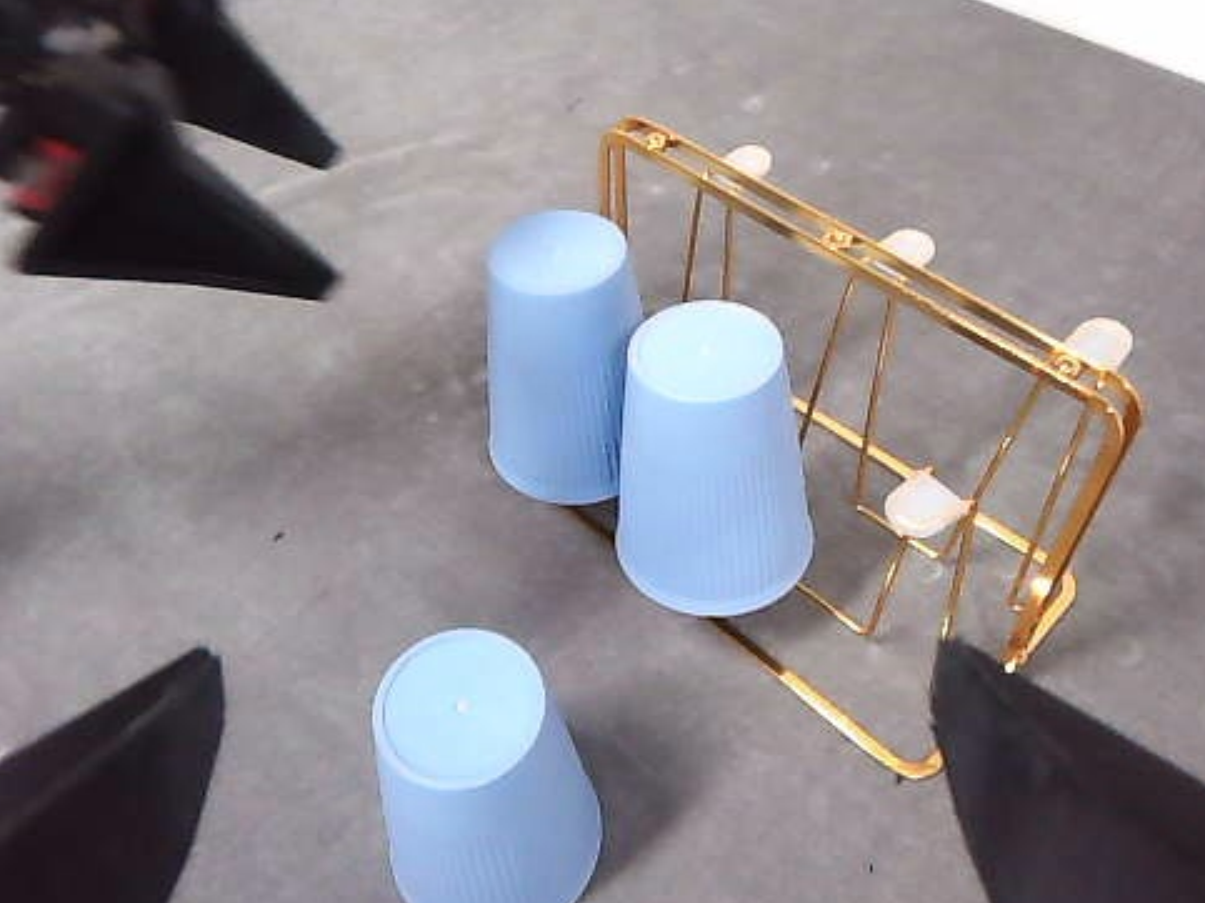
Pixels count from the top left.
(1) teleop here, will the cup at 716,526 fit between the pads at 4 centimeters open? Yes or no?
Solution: No.
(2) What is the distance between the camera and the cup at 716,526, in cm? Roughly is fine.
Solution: About 42 centimeters.
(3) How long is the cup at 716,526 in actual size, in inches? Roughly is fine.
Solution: About 5 inches.
